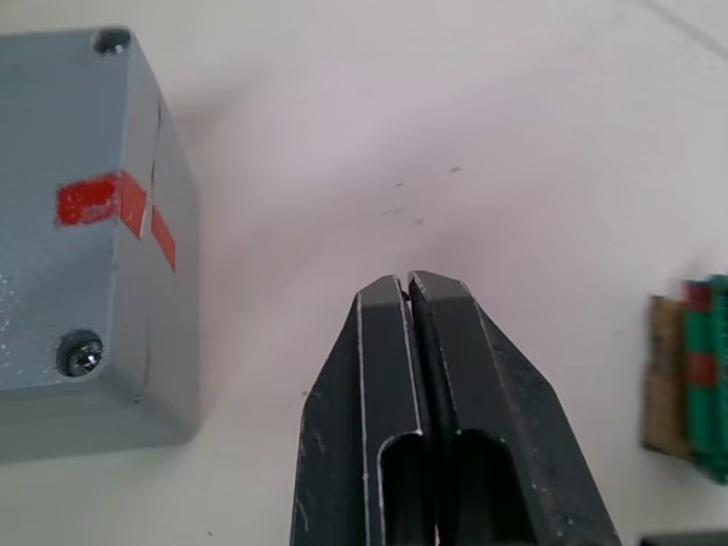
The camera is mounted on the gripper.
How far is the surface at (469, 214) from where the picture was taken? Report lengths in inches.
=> 5.8 inches
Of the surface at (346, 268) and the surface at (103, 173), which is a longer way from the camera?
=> the surface at (346, 268)
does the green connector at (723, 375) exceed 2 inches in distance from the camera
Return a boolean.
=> true
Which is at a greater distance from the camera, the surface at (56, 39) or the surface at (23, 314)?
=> the surface at (56, 39)
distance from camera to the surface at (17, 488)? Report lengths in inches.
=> 4.7 inches
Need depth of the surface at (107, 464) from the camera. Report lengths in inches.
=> 4.8 inches
